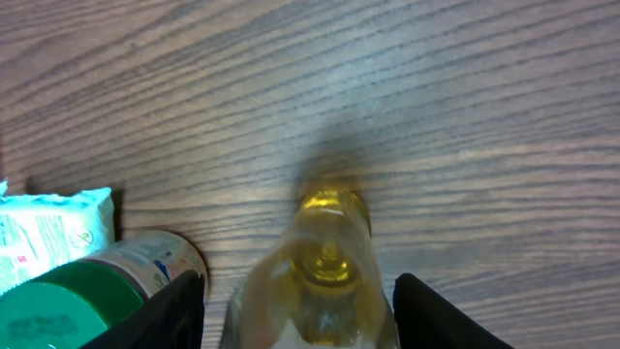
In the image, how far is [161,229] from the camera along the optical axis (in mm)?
209

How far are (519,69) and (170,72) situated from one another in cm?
20.8

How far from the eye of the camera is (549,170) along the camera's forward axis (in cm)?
17.5

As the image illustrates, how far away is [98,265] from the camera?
143 mm

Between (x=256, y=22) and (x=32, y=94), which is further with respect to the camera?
(x=32, y=94)

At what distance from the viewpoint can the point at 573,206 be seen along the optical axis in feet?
0.57

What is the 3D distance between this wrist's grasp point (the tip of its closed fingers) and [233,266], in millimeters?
122

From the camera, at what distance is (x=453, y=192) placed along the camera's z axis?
182mm

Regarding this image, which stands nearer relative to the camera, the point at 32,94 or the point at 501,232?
the point at 501,232

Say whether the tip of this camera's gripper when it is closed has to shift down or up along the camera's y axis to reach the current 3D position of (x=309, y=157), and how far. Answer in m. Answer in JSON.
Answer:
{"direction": "up", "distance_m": 0.044}

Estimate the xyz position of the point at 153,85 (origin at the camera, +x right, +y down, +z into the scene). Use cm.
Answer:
(-10.0, -5.7, 20.2)

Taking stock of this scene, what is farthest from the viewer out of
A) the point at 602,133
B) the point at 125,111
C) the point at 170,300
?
the point at 125,111

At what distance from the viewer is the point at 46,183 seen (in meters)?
0.22

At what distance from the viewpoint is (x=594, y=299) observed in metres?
0.18

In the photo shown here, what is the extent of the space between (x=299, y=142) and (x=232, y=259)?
0.09 metres

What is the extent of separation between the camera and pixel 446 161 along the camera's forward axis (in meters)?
0.18

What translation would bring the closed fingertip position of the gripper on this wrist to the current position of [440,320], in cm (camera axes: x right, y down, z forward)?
(2.8, -0.4, -2.9)

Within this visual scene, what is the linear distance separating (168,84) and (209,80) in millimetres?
28

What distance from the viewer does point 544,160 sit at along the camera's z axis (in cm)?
17.5

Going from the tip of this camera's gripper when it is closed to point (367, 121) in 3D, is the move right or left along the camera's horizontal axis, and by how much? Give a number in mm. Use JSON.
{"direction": "right", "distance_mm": 36}

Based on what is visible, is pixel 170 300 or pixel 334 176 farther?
pixel 334 176

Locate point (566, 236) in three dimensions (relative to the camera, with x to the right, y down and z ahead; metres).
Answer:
(0.147, 0.036, 0.176)

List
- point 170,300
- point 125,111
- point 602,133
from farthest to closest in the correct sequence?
point 125,111, point 602,133, point 170,300

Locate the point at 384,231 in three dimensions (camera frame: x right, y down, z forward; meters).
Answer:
(0.046, 0.035, 0.190)

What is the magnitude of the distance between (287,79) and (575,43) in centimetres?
15.9

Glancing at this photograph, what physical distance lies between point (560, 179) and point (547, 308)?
0.247ft

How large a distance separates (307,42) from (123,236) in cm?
17.6
